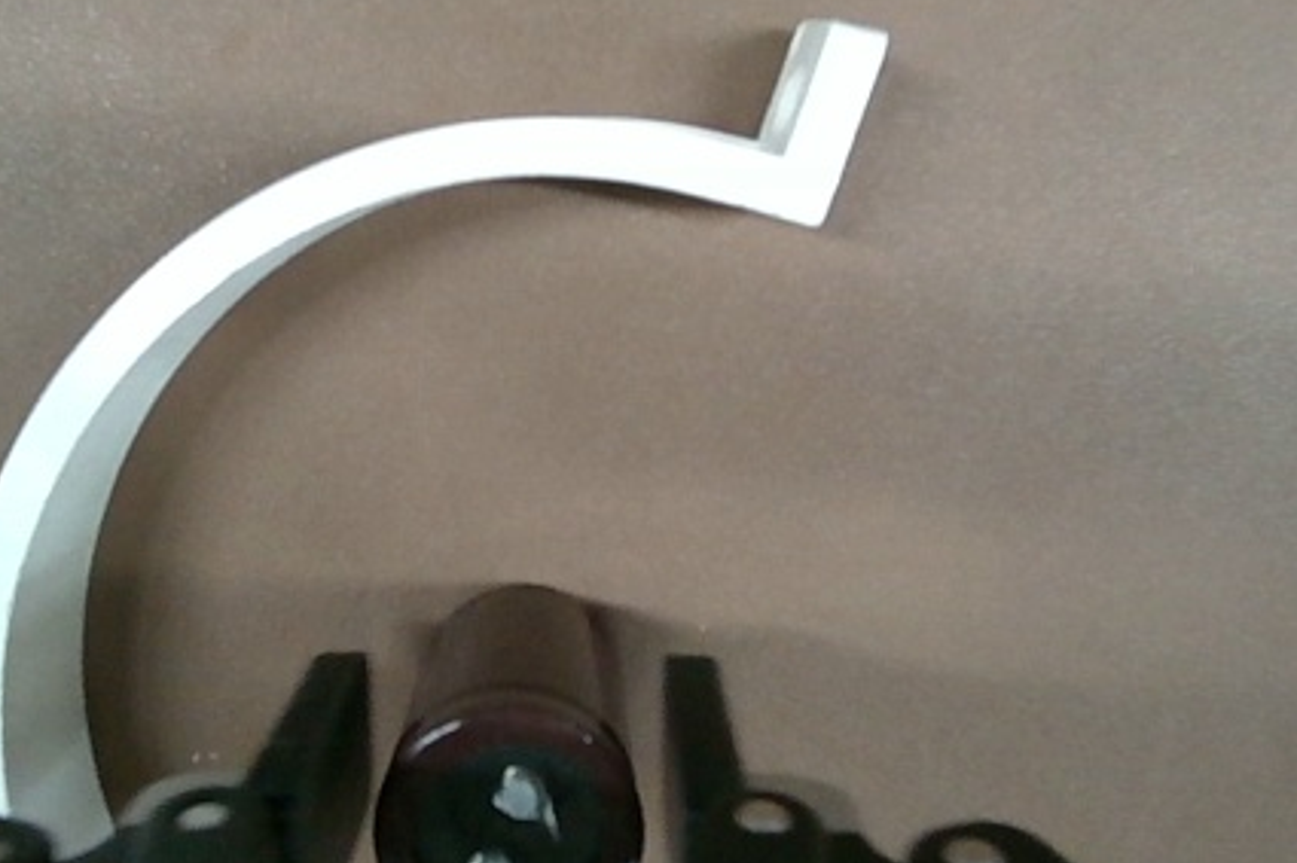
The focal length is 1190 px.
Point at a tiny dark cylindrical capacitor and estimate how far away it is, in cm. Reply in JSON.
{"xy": [505, 821], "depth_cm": 12.7}
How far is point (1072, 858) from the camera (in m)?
0.174
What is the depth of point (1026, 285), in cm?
16.6
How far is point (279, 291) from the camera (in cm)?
16.5
